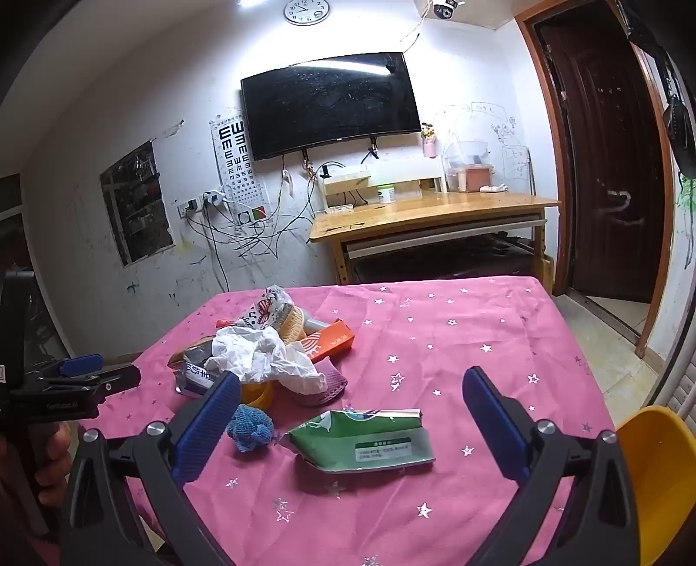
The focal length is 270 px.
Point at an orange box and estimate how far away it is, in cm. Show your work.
Position in the image: (334, 338)
Edges: (322, 329), (335, 354)
Apparent size = √((335 − 322)² + (354 − 329)²) = 28 px
Actual size ≈ 2.7 cm
Distance from the camera = focal length × actual size / apparent size = 270 × 2.7 / 28 = 26.0 cm
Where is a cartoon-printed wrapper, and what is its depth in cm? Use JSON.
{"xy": [351, 441], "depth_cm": 14.4}
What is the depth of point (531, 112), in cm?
117.5
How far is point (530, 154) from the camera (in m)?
1.40
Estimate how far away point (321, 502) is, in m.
0.13
